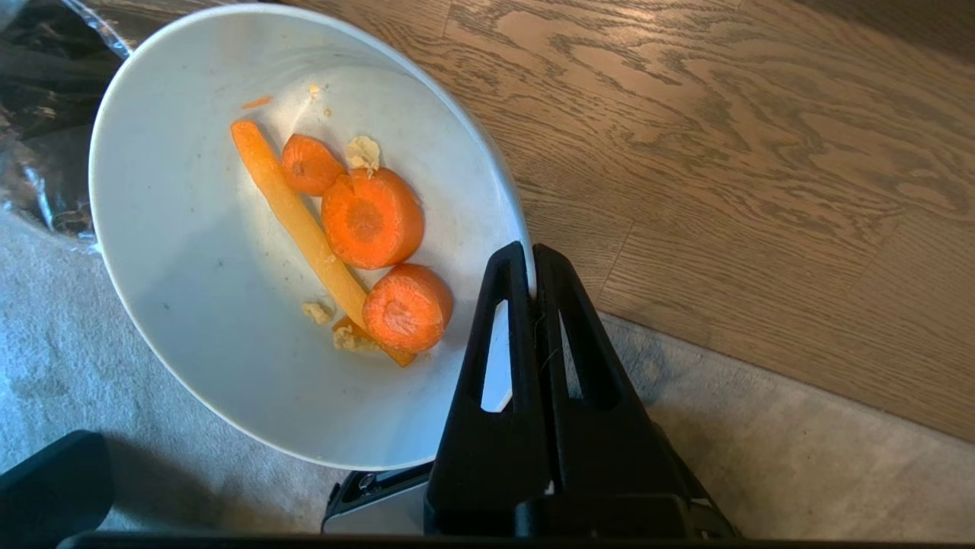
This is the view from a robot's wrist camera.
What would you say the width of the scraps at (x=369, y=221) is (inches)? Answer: Around 1.2 inches.
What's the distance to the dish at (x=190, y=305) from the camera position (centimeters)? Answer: Around 14.8 centimeters.
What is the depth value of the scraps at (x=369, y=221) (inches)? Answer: Around 5.7 inches.
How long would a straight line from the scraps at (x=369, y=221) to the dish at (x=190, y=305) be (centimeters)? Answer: Around 6.1 centimeters.
